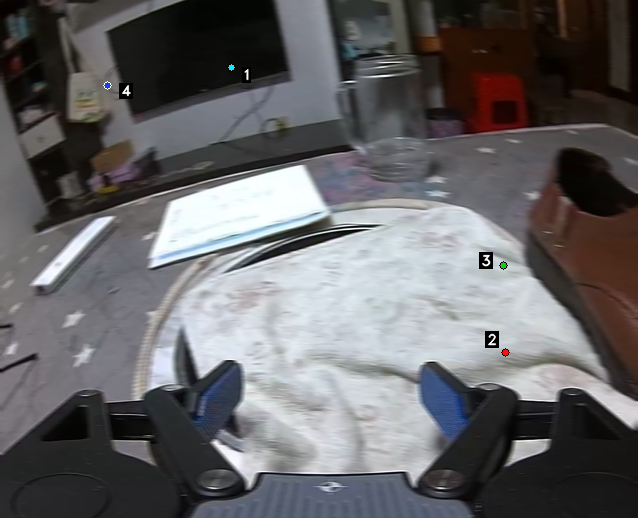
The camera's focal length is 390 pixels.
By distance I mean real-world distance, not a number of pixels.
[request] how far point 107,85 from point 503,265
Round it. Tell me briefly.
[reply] The 3D distance between point 107,85 and point 503,265 comes to 2.4 m.
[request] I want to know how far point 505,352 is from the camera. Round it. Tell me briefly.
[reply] By my estimate, point 505,352 is 0.2 m from the camera.
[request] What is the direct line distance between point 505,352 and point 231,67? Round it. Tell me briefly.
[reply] Point 505,352 and point 231,67 sit about 2.2 m from each other.
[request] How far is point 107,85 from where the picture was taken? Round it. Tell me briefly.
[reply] The distance between the lens and point 107,85 is 1.9 m.
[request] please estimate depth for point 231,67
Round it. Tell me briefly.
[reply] The range from the camera to point 231,67 is 2.0 m.
